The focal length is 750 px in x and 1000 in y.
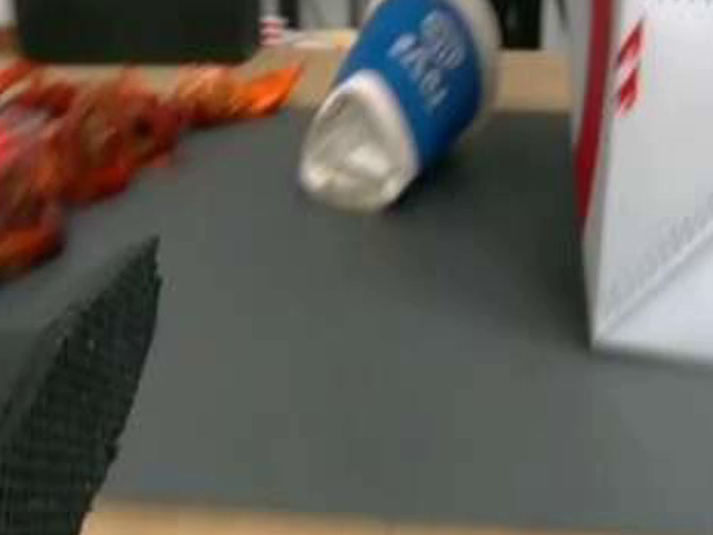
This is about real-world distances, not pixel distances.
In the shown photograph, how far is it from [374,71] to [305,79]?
0.950ft

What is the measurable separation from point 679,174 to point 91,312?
20.1 cm

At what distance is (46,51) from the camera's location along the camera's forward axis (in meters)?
0.755

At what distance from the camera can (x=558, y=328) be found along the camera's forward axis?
0.282 m

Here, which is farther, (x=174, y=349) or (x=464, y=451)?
(x=174, y=349)

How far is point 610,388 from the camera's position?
24.7 cm

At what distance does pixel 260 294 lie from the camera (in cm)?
31.9

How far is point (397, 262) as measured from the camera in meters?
0.340

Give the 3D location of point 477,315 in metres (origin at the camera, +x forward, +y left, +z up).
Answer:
(0.294, -0.048, -0.014)

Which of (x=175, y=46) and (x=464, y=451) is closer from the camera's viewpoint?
(x=464, y=451)

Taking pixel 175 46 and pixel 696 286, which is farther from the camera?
pixel 175 46

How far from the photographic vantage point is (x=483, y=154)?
47.1 cm

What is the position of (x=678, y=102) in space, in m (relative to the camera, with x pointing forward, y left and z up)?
(0.235, -0.105, 0.040)

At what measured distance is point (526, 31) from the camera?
89.12 inches

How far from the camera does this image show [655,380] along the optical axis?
0.249 meters

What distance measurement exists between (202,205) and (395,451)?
21.8 centimetres

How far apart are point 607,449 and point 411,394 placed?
6.5 cm
